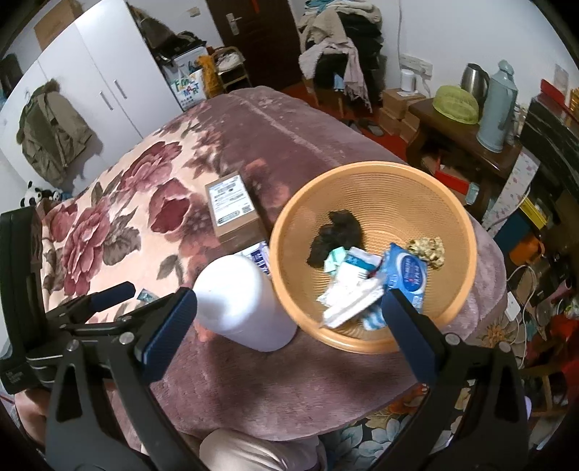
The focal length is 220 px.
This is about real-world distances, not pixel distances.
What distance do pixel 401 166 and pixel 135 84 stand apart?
1801 mm

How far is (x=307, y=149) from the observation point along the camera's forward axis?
53.6cm

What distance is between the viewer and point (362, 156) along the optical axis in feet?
1.602

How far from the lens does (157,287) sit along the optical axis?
1.479ft

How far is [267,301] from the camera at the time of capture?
24.0 cm

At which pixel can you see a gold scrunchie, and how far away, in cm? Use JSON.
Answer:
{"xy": [427, 247], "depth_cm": 26.7}

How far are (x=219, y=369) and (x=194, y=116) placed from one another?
1111 millimetres

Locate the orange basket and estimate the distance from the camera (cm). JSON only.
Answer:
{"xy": [372, 170], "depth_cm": 33.3}

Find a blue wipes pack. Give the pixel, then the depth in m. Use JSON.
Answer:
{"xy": [407, 275], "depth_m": 0.252}

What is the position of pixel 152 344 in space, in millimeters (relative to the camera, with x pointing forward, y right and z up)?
(64, -50, -42)

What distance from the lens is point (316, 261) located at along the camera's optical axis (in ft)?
1.120

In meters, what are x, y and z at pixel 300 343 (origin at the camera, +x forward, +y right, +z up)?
(0.309, 0.021, -0.172)

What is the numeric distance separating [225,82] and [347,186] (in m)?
1.670

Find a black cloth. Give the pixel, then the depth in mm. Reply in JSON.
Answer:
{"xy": [336, 235], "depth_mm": 341}

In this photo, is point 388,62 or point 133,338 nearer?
point 133,338

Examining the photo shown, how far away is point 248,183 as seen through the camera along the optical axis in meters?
0.551

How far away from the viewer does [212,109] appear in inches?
36.59

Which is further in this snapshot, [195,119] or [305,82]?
[305,82]

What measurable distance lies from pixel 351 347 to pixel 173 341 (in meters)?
0.178

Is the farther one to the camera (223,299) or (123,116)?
(123,116)

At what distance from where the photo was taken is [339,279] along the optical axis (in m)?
0.286
